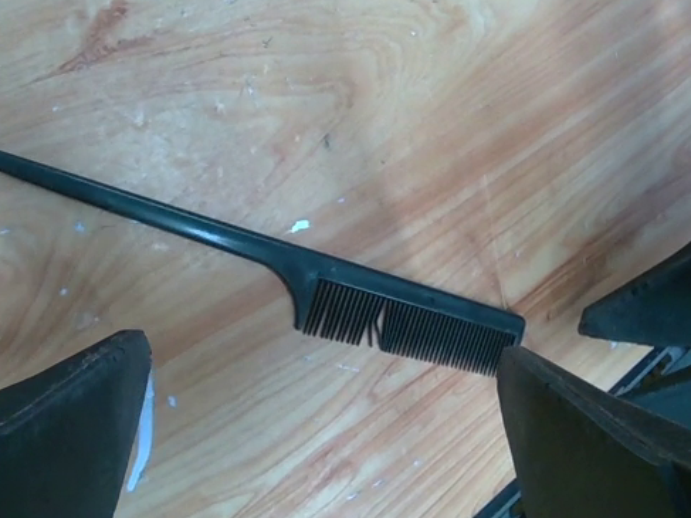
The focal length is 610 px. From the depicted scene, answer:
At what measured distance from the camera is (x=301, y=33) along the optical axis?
172 millimetres

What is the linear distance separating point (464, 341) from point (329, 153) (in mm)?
85

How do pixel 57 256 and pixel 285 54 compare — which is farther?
pixel 285 54

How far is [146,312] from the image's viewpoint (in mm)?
159

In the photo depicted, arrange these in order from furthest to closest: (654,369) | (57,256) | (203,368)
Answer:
(654,369) → (203,368) → (57,256)

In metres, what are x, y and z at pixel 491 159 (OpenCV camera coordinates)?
(0.051, -0.034, 0.216)

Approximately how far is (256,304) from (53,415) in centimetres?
8.4

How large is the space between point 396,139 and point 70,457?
0.435 ft

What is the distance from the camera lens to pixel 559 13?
22.5 centimetres

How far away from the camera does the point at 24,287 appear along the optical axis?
0.467 feet

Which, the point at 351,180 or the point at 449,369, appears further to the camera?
the point at 449,369

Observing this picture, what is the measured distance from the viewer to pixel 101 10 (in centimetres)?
14.4

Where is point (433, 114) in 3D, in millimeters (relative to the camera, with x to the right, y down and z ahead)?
(28, -47, 201)

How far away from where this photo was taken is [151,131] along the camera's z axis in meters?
0.154

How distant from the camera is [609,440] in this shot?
91 millimetres

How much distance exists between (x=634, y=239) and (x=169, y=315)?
20.2 centimetres

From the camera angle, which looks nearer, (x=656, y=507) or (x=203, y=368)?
(x=656, y=507)

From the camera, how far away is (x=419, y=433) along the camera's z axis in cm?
21.5

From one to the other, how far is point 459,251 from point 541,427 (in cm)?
10.1

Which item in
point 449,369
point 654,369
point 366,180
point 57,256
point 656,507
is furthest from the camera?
point 654,369

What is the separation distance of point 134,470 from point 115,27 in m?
0.114

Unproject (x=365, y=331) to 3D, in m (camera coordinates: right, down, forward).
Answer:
(0.006, 0.023, 0.196)

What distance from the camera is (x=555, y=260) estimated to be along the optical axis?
0.791 ft
